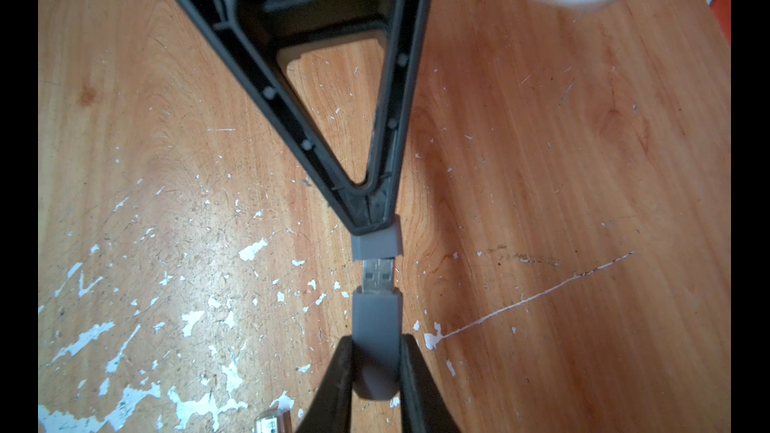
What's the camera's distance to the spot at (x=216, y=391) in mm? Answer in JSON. {"estimate_mm": 157}
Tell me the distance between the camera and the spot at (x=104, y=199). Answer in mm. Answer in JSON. {"estimate_mm": 177}
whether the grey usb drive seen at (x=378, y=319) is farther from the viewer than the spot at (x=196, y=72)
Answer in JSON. {"estimate": false}
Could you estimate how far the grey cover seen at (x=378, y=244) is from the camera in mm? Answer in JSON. {"estimate_mm": 89}
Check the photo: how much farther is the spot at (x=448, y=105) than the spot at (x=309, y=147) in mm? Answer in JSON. {"estimate_mm": 139}
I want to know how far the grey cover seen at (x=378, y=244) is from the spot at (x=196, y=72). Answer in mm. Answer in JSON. {"estimate_mm": 225}
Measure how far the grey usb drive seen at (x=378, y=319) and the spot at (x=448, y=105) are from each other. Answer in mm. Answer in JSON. {"estimate_mm": 186}
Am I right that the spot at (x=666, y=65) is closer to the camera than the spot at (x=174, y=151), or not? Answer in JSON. {"estimate": false}
